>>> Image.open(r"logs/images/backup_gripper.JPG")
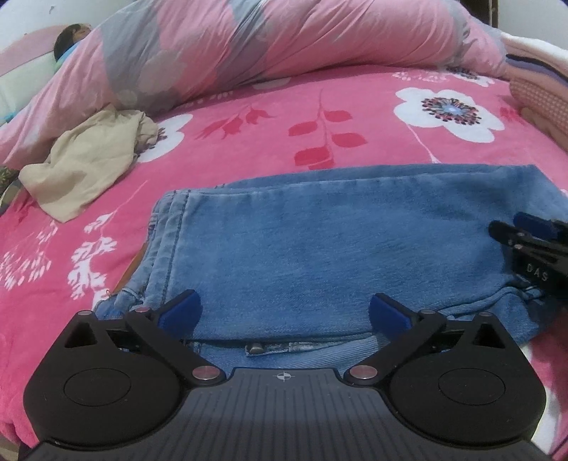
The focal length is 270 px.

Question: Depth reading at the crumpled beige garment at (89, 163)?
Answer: 0.340 metres.

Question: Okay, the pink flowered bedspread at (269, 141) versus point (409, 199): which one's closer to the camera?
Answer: Point (409, 199).

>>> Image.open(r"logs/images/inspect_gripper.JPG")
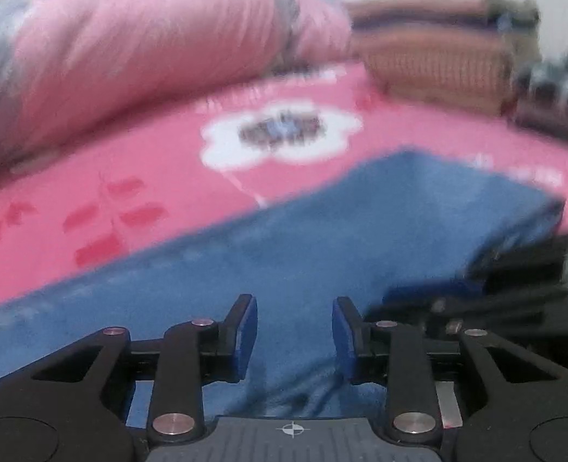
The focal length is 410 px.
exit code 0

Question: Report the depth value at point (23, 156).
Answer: 0.555 metres.

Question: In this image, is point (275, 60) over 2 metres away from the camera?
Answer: No.

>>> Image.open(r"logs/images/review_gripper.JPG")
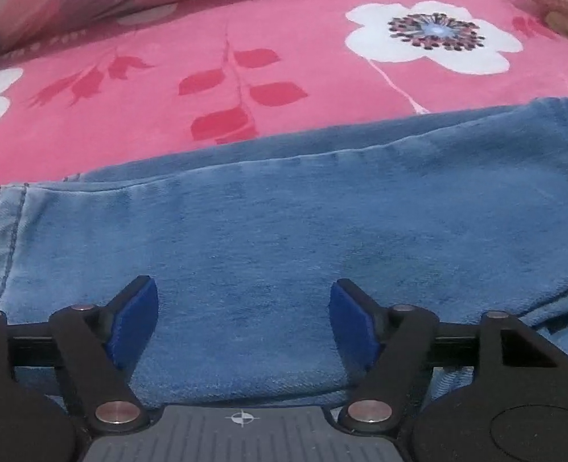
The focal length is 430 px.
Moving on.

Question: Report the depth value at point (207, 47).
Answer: 0.434 metres.

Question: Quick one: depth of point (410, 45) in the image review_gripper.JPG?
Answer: 0.418 metres.

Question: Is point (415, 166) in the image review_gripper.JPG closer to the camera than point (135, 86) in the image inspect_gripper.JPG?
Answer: Yes.

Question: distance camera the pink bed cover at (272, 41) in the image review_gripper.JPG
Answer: 0.436 metres.

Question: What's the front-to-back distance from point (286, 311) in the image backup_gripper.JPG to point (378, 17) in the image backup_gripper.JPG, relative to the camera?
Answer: 0.275 metres.

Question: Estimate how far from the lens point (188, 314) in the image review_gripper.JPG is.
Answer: 0.153 metres.

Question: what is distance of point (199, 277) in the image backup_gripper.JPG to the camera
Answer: 0.166 metres.

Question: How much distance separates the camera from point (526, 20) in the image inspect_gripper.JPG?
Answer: 0.521 metres.

